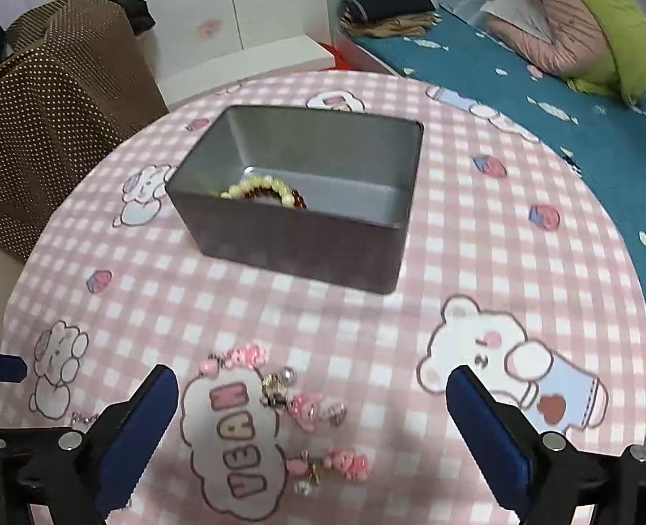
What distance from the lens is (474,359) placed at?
0.619 feet

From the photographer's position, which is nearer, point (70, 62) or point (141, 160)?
point (141, 160)

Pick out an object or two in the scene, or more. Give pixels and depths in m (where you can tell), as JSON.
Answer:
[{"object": "grey tin box", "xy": [289, 244], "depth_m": 0.200}, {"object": "teal bed", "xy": [595, 159], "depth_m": 0.679}, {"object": "yellow beaded bracelet", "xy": [264, 190]}, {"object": "brown dotted cloth", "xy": [29, 130], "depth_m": 0.458}]

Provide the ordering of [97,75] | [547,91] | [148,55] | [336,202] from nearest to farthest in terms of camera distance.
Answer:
[336,202], [97,75], [547,91], [148,55]

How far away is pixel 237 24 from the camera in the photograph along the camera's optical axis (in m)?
1.103

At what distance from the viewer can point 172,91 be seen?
1.056m

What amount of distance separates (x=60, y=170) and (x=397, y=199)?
2.209ft

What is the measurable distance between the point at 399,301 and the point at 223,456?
0.462 ft

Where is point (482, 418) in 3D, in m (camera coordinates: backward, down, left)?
(-0.083, 0.043, -0.045)

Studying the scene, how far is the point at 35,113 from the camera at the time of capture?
1.442 ft

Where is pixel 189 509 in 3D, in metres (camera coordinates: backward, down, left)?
(-0.151, 0.140, 0.075)

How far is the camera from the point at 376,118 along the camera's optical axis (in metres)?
0.215

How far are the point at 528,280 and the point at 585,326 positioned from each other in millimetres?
55

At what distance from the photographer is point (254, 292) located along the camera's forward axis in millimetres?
226

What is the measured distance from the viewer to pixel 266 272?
0.769ft

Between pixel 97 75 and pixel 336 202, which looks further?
pixel 97 75

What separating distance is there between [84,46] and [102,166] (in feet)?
1.503

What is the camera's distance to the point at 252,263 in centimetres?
23.3
